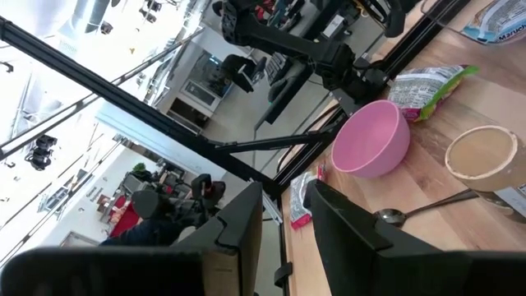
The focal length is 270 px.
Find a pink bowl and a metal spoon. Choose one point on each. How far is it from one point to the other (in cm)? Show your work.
Pink bowl: pixel (371, 142), depth ≈ 52.3 cm
Metal spoon: pixel (393, 216), depth ≈ 40.3 cm
Difference in the image plane ≈ 11.6 cm
Depth difference = 52.3 − 40.3 = 12.0 cm
Straight-line distance = √(difference in the image plane² + depth difference²) = √(11.6² + 12.0²) = 16.7 cm
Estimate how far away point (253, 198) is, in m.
0.088
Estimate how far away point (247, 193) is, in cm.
9.2
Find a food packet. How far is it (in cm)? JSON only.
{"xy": [424, 85], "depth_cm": 44.4}
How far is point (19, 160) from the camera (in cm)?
338.0
